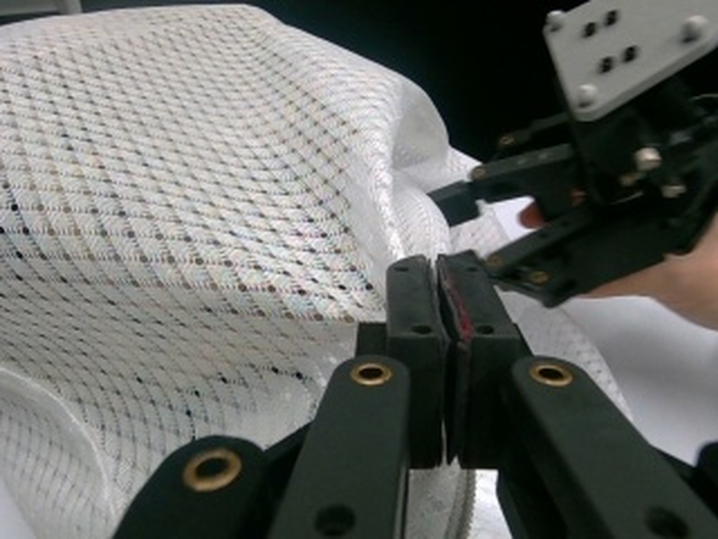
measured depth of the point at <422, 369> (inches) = 3
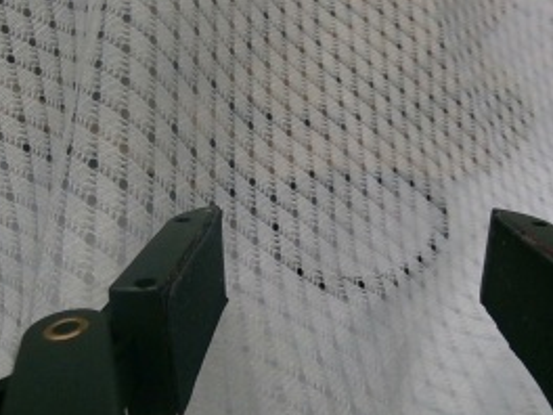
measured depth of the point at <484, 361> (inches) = 5
